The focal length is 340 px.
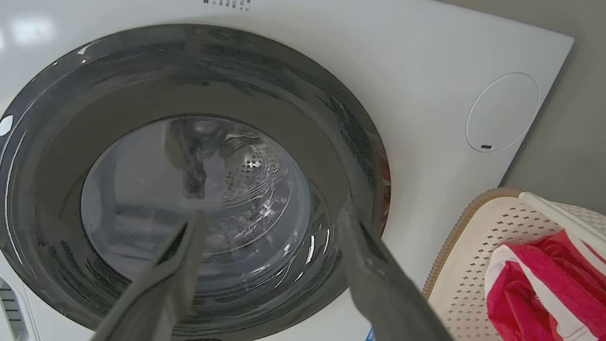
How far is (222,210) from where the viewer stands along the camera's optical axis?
491 mm

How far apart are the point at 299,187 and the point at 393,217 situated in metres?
0.16

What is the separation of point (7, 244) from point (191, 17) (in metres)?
0.35

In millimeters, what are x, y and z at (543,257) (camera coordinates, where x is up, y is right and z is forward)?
(-107, 293, 425)

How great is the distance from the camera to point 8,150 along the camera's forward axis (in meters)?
0.31

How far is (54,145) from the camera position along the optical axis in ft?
1.08

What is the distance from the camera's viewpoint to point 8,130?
0.31m

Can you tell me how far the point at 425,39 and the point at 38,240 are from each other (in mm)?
525

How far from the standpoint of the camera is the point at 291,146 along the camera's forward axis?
0.40m

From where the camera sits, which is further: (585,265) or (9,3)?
(585,265)

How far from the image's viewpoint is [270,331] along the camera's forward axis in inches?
21.56

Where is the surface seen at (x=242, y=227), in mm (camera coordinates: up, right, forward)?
(-90, -95, 514)

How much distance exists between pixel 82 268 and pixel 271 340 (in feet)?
1.12

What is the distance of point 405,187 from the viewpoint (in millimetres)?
512

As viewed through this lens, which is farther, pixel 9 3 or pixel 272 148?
pixel 272 148

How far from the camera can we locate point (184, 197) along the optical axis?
459mm
